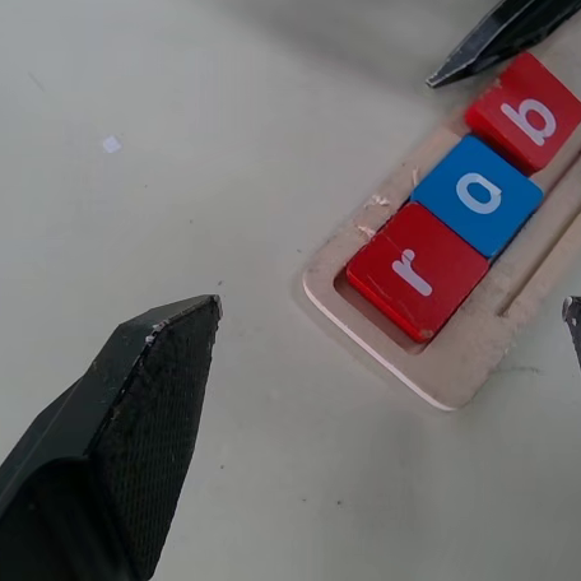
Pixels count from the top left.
A grasp on the blue block seen at [477, 193] requires a jaw opening of about thirty-one millimetres.
From the lens, the blue block seen at [477, 193] is about one hundred fifty-four millimetres away.
The real-world distance between the blue block seen at [477, 193] and the red block seen at [528, 115] is approximately thirty-five millimetres.
